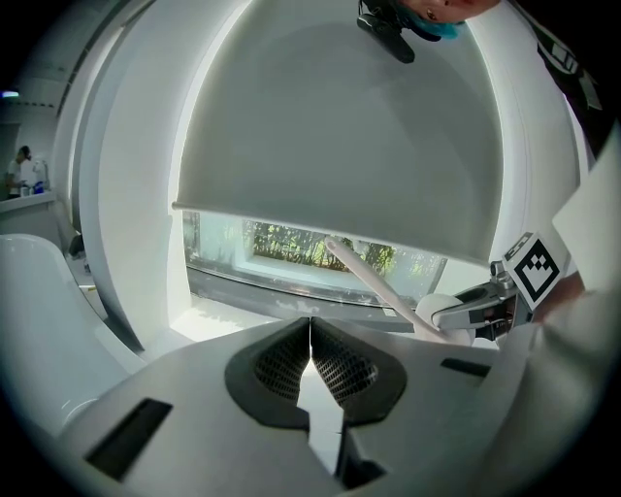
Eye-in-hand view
Which of these two is further from the camera: the spot at pixel (281, 354), the spot at pixel (352, 148)?
A. the spot at pixel (352, 148)
B. the spot at pixel (281, 354)
A.
Which of these two is further from the camera: the spot at pixel (391, 326), the spot at pixel (289, 373)?
A. the spot at pixel (289, 373)
B. the spot at pixel (391, 326)
B.
How far away from the viewer does the spot at pixel (436, 159) sit?
A. 12.1 centimetres
B. 7.4 centimetres
C. 19.6 centimetres
D. 31.9 centimetres
C.
